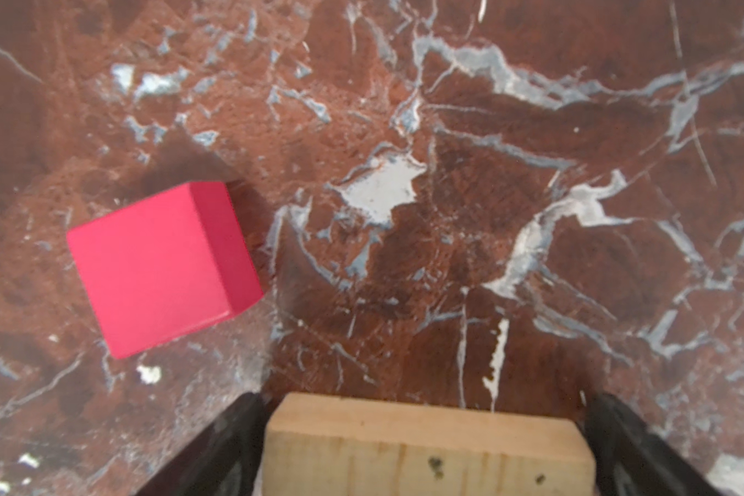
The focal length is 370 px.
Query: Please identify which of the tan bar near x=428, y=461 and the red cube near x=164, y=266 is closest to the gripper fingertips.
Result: the tan bar
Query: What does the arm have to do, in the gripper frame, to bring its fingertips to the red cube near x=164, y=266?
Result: left by 56 mm; up by 38 mm; forward by 6 mm
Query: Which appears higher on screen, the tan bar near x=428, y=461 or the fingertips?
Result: the fingertips
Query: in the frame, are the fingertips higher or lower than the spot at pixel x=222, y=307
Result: lower
